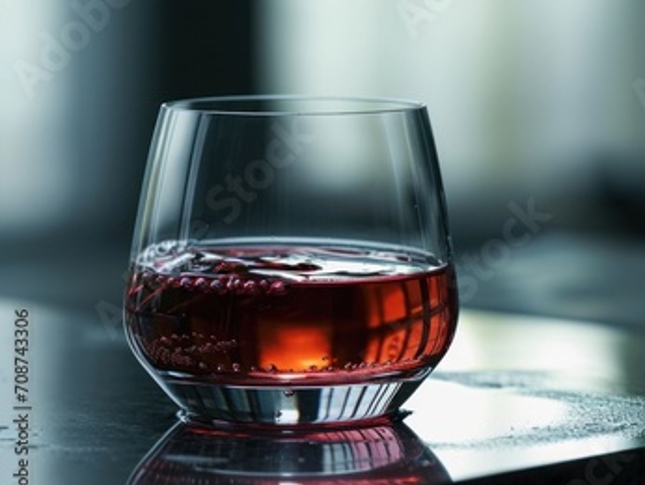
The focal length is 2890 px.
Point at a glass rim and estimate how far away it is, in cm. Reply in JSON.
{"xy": [291, 105], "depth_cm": 84.1}
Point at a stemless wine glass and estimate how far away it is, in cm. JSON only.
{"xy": [289, 258], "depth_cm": 80.8}
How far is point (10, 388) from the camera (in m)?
0.901
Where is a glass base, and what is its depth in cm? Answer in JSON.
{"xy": [289, 403], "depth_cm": 80.0}
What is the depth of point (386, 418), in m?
0.842
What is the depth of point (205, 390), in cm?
80.4
